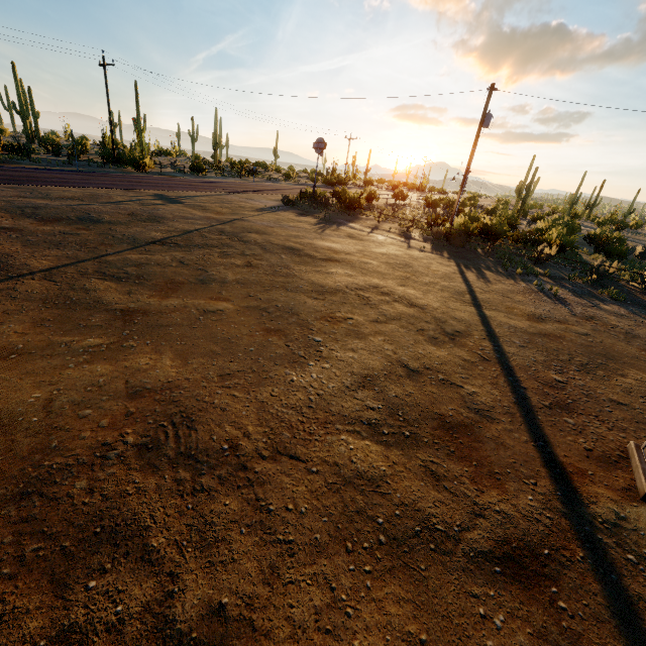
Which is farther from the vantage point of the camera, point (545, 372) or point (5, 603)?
point (545, 372)

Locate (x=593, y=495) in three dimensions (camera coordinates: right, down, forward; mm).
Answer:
(3336, 2126, 3990)

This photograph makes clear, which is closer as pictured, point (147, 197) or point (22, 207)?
point (22, 207)

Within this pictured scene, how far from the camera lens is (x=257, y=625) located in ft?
7.91

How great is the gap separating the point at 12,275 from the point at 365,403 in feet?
27.0

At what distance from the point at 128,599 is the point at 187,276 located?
24.5ft

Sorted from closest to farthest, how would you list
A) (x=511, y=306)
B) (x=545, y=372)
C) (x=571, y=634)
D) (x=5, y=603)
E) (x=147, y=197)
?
(x=5, y=603)
(x=571, y=634)
(x=545, y=372)
(x=511, y=306)
(x=147, y=197)

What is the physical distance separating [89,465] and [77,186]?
18983mm

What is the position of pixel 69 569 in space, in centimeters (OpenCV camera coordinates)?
(-204, 198, 259)

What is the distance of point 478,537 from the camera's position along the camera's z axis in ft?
10.8

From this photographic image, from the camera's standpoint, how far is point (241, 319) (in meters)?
6.98

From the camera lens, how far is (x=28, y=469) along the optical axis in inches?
129

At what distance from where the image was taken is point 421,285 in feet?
36.3

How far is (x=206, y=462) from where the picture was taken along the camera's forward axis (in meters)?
3.64

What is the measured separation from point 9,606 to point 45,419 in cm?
206

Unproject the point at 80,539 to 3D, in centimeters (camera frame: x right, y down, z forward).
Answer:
(-210, 187, 279)

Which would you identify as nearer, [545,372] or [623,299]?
[545,372]

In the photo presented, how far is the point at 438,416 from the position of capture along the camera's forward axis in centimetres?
498

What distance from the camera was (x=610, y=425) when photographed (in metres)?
5.38

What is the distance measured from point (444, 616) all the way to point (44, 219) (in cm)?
1494

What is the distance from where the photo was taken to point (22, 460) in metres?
3.38

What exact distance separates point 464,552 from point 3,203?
17.1 m

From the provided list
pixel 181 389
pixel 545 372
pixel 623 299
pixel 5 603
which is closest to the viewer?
pixel 5 603
